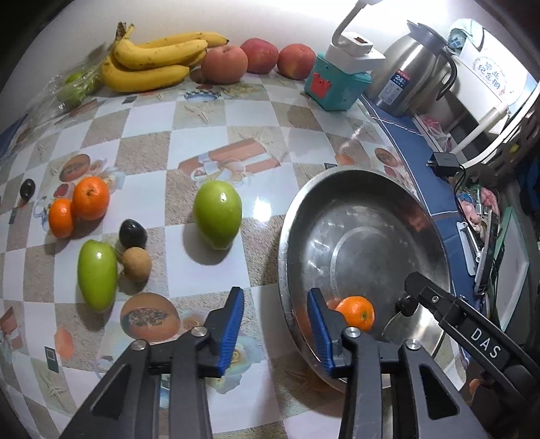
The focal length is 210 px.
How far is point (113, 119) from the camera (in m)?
0.181
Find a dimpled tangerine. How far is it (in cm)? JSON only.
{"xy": [355, 313], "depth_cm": 15.1}
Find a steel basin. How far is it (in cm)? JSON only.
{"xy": [341, 189], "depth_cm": 20.4}
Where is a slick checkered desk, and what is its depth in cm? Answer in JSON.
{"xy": [145, 148], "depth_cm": 18.1}
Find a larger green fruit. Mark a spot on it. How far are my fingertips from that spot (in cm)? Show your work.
Where the fingertips would meet: at (273, 291), depth ≈ 13.1 cm
Larger green fruit: at (218, 213), depth ≈ 14.3 cm
Ahead = object depth − fingertip depth = 14.3 − 13.1 = 1.2 cm
Right of the fingertips ≈ -3.9 cm
Down from the fingertips ≈ -5.2 cm
Total distance = √(ahead² + right² + down²) = √(1.2² + (-3.9)² + (-5.2)²) = 6.6 cm
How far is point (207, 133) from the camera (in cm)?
20.6
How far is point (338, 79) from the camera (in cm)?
22.8
